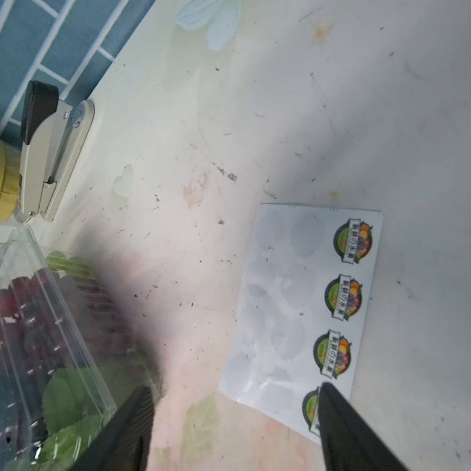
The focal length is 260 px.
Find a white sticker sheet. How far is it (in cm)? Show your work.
Location: (308, 309)
Endpoints: (238, 303), (363, 330)
Size in the image = sqrt((363 - 238)^2 + (330 - 303)^2) = 128 px
True size ≈ 7.7 cm
Depth = focal length * true size / size in the image = 260 * 7.7 / 128 = 15.6 cm
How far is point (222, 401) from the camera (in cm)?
18.2
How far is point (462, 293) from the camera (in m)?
0.120
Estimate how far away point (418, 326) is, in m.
0.128
